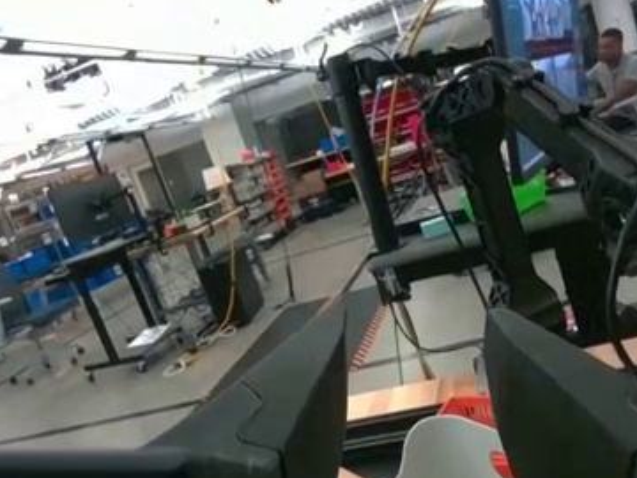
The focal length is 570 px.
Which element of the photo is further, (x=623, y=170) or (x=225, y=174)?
(x=225, y=174)

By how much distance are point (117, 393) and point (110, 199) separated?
54.50 inches

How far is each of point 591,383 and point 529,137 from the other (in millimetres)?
457

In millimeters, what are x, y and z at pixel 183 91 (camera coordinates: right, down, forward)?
(-1269, -1403, 5531)

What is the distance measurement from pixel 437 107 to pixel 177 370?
3585 mm

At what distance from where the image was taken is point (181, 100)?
554.7cm

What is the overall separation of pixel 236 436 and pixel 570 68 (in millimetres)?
1321

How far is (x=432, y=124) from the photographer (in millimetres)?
614

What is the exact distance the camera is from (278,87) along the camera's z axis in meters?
5.59

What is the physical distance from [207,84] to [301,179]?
126.9cm

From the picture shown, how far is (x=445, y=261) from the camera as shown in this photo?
3.442 ft

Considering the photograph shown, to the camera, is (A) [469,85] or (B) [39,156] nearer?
(A) [469,85]

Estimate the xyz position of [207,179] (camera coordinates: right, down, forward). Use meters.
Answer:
(-1.036, -0.566, 5.547)

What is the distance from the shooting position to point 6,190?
5.40m

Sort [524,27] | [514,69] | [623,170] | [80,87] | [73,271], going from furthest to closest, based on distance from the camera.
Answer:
[80,87], [73,271], [524,27], [514,69], [623,170]

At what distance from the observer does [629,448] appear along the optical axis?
5.7cm

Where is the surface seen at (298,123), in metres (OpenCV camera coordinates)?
(-0.188, -1.142, 5.665)

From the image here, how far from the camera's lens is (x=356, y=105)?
1.09m

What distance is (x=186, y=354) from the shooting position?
13.571 feet

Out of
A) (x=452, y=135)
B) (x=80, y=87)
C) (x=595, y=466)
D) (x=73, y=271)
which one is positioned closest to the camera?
(x=595, y=466)

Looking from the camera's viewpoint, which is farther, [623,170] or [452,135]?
[452,135]

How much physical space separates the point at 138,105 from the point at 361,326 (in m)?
3.31

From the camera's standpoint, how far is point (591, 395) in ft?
0.22
